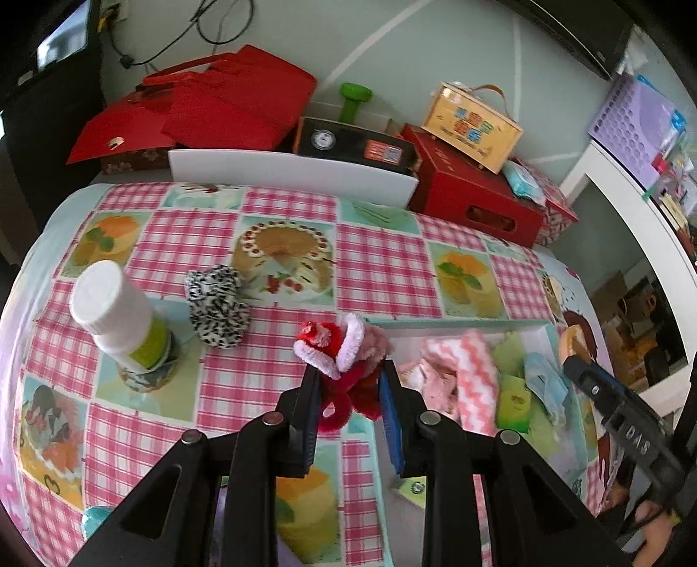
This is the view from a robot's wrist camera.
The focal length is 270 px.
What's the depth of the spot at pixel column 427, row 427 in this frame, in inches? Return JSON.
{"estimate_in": 2.7}
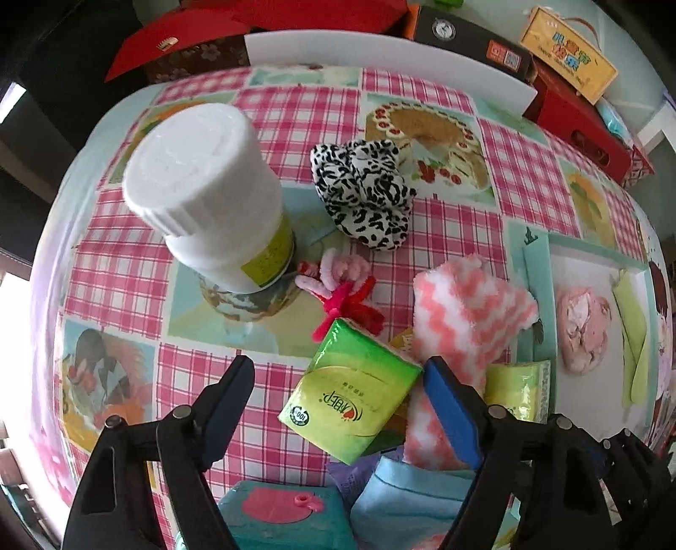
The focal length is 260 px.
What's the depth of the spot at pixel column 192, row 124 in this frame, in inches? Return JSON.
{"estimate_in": 2.6}
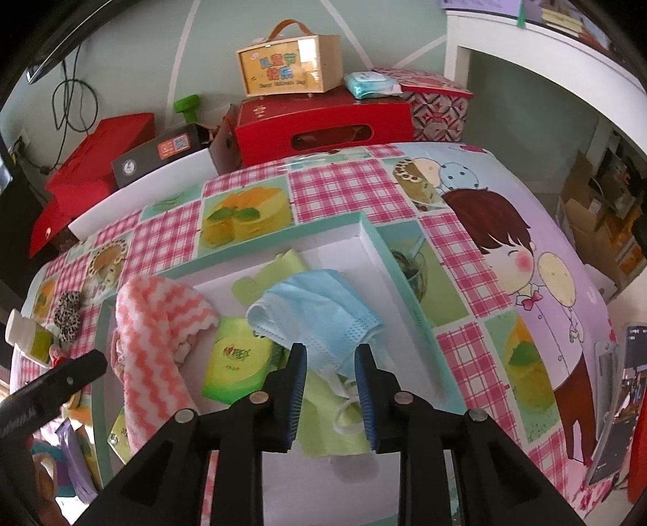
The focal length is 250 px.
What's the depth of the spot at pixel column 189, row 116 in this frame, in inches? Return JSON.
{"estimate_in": 17.7}
